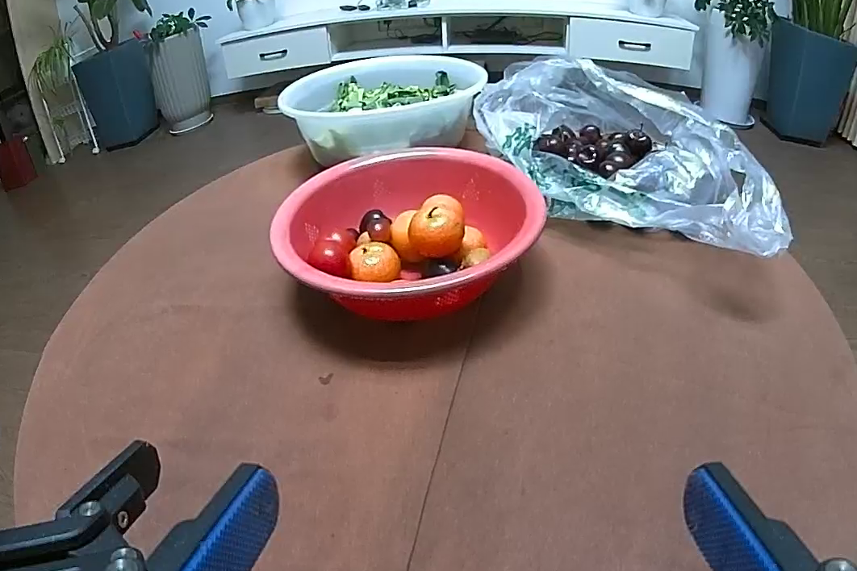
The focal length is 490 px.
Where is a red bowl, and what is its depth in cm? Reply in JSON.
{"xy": [502, 202], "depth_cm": 37.4}
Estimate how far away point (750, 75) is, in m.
1.68
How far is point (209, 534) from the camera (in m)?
0.08
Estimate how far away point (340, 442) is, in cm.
26.5
